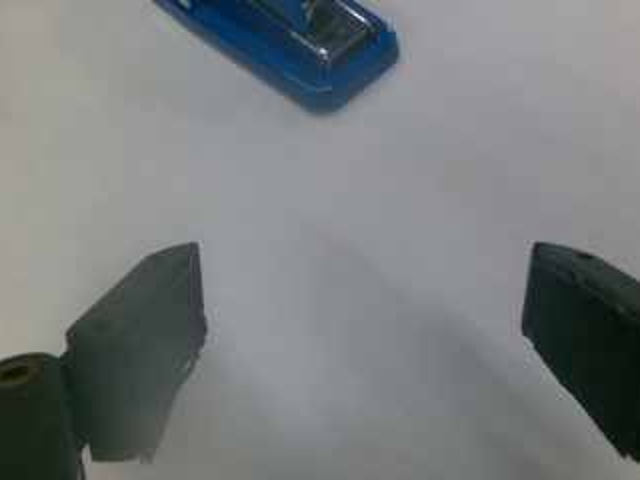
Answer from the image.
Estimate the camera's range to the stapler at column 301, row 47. About 168 millimetres.
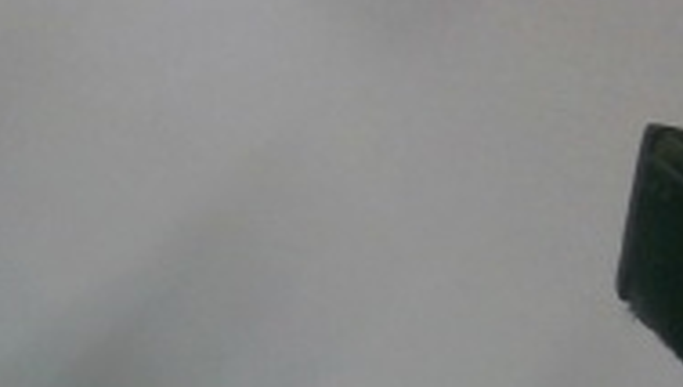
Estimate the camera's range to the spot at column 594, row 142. About 235 millimetres.
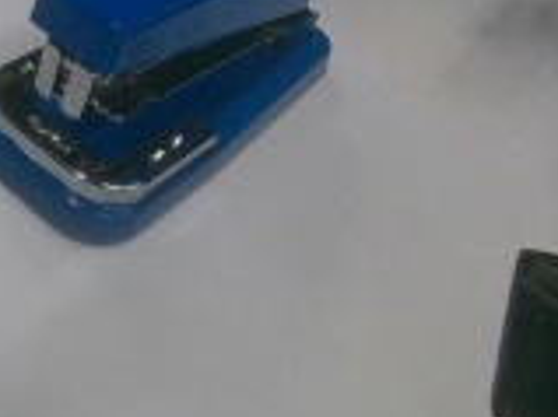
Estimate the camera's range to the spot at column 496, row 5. About 380 millimetres.
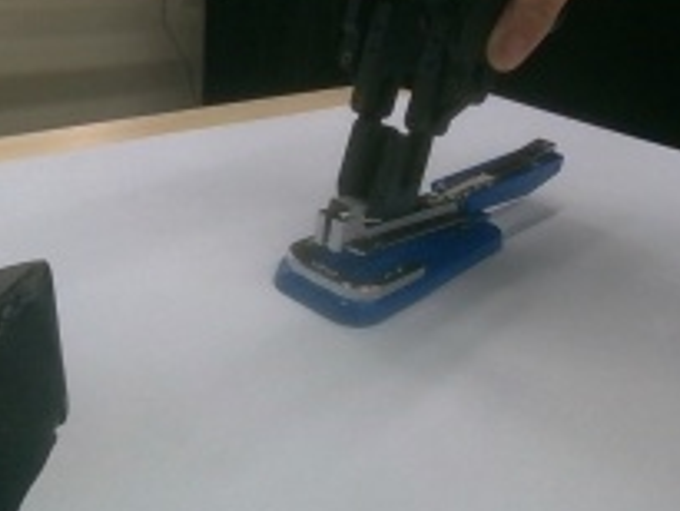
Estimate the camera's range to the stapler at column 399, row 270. About 330 millimetres.
